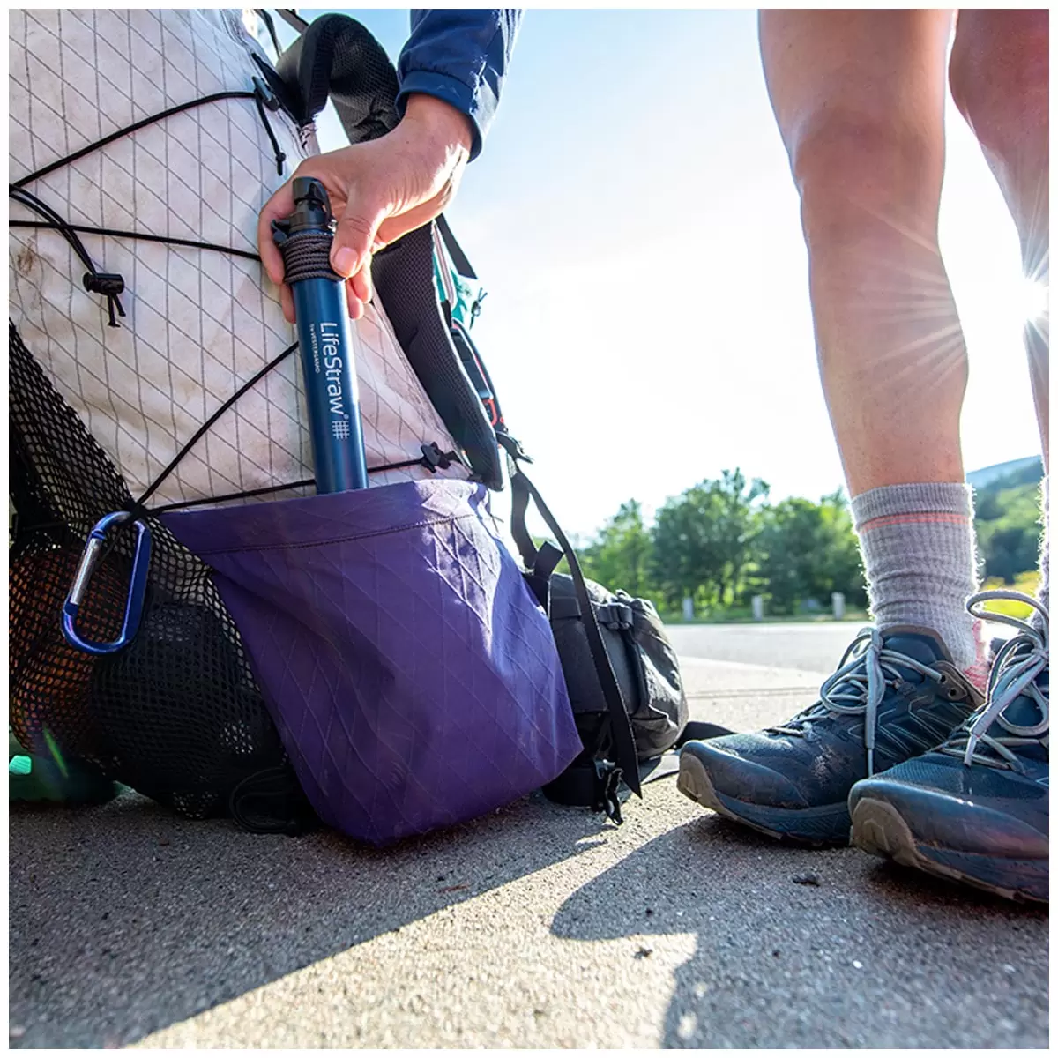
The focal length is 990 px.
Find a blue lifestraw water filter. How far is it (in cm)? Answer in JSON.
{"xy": [323, 339], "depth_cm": 59.3}
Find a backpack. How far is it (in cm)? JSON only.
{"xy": [301, 584], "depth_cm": 54.8}
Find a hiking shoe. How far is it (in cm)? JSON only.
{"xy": [975, 781], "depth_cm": 48.2}
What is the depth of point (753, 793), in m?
0.549
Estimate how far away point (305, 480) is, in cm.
60.7
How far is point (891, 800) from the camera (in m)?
0.476
